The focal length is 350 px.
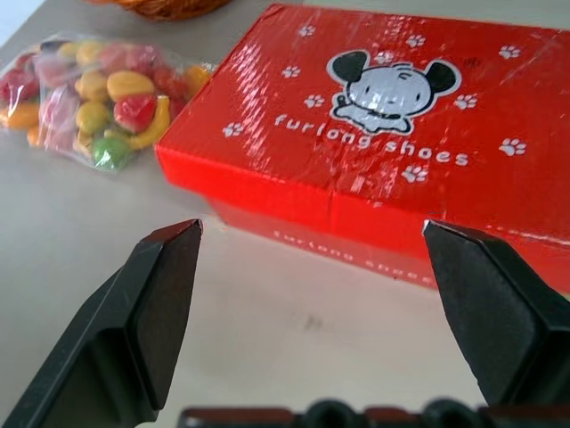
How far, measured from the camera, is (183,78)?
0.262 meters

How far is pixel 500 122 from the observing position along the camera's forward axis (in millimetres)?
159

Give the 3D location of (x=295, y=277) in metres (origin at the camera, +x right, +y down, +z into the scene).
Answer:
(0.006, 0.038, 0.214)

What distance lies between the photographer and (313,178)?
15.6cm

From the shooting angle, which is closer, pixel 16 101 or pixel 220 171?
pixel 220 171

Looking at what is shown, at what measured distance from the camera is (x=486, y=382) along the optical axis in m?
0.073

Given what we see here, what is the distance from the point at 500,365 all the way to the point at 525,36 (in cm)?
19.3

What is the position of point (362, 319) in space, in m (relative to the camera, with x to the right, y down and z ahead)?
(0.044, 0.059, 0.197)

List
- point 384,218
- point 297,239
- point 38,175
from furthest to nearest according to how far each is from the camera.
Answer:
point 38,175 → point 297,239 → point 384,218

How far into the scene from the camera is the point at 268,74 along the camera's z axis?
19.9 centimetres

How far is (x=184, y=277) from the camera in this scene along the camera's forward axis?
0.289 ft

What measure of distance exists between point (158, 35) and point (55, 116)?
16.5cm

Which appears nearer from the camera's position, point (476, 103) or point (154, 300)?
point (154, 300)

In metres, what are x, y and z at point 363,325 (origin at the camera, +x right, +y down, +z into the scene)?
(0.044, 0.062, 0.195)

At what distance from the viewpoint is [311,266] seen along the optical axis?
21.6 cm

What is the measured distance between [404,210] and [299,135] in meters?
0.063

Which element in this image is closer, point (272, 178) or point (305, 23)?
point (272, 178)

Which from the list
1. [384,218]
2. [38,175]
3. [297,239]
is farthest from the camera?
[38,175]

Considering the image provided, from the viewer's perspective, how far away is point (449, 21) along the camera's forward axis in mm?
200

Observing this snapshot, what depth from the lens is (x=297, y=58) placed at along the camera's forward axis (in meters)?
0.203

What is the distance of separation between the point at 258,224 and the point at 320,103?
80 millimetres

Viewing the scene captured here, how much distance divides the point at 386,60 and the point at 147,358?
18.7 cm

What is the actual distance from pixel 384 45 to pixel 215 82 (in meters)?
0.098
